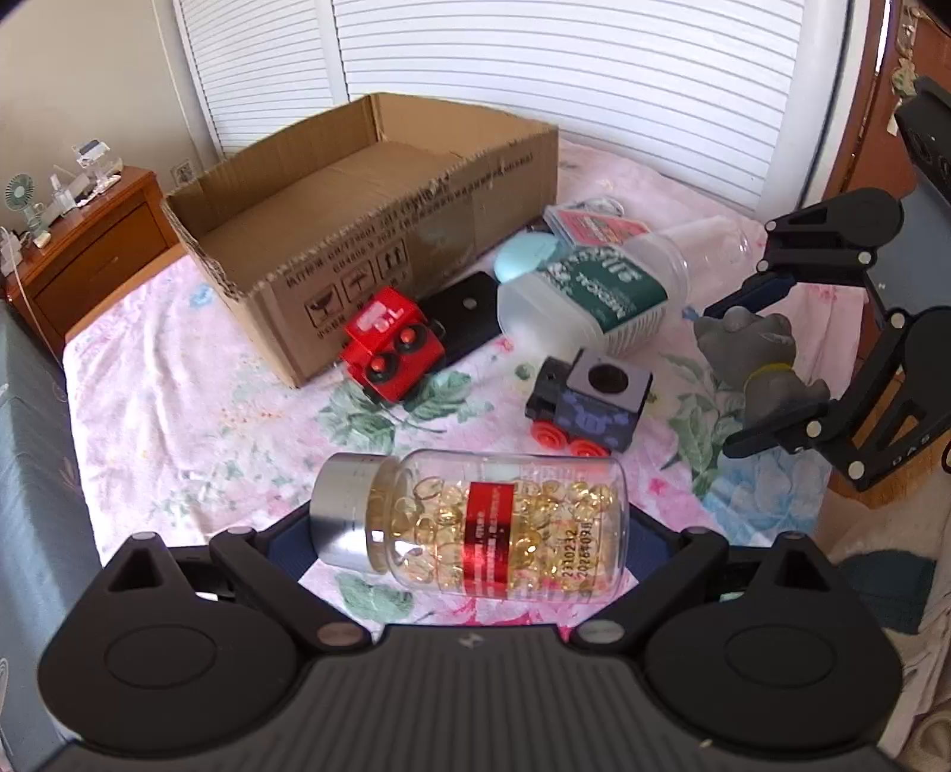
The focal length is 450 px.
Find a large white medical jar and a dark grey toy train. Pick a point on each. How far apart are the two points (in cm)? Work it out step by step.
Large white medical jar: pixel (595, 290), depth ≈ 22.0 cm
Dark grey toy train: pixel (588, 399), depth ≈ 17.4 cm
Gap in the image plane ≈ 5.9 cm
Depth gap = 22.0 - 17.4 = 4.6 cm
Total distance = √(gap in the image plane² + depth gap²) = √(5.9² + 4.6²) = 7.5 cm
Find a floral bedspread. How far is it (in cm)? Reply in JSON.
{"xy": [178, 427], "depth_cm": 23.7}
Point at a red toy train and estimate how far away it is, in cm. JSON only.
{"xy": [393, 351], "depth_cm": 22.4}
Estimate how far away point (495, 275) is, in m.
0.29
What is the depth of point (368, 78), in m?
0.64
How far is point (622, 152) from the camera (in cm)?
52.1
